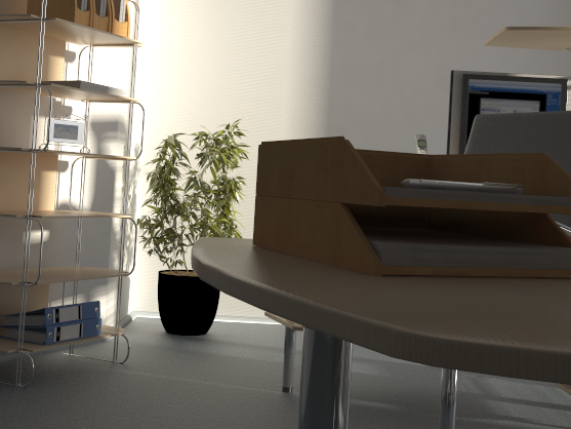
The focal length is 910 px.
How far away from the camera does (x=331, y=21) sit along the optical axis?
17.2ft

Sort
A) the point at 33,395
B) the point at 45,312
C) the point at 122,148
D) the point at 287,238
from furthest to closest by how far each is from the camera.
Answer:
the point at 122,148
the point at 45,312
the point at 33,395
the point at 287,238

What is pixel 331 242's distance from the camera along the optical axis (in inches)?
32.3

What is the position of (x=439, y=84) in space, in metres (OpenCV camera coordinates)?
(0.90, -0.76, 5.25)

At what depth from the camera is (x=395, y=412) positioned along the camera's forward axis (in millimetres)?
3346

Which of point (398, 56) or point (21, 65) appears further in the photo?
point (398, 56)

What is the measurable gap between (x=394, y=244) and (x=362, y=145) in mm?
4554

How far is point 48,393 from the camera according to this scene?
3.37 m

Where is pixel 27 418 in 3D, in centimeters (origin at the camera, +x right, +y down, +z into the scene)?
(-83, 65, 303)

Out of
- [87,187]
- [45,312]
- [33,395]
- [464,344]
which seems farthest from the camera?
[87,187]

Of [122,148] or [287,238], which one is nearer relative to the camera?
[287,238]

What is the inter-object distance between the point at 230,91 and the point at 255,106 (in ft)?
0.56

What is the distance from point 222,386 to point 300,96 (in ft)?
7.05

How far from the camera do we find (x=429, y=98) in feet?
17.2

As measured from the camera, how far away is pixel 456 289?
666 millimetres

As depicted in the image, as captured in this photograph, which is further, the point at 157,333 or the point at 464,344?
the point at 157,333

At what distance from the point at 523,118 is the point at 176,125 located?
3.03 m

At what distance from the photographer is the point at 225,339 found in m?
4.69

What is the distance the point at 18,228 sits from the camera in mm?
3930

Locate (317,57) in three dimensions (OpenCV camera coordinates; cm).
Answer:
(19, -91, 525)

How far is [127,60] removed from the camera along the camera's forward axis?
4596mm

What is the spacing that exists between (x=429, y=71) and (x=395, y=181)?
4307 mm

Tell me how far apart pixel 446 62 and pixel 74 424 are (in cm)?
319
